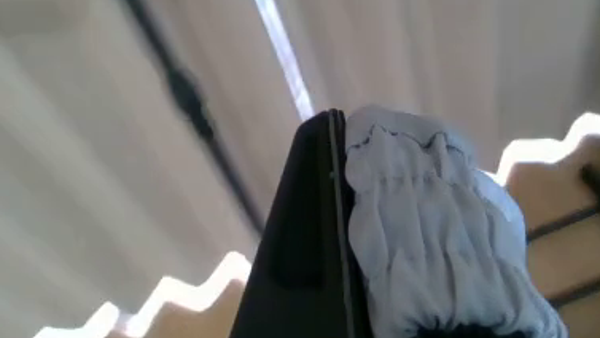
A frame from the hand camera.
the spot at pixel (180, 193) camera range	1100 mm.
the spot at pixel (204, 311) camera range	1339 mm.
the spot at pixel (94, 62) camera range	815 mm.
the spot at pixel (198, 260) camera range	1291 mm.
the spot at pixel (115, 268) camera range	1226 mm.
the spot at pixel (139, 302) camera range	1341 mm.
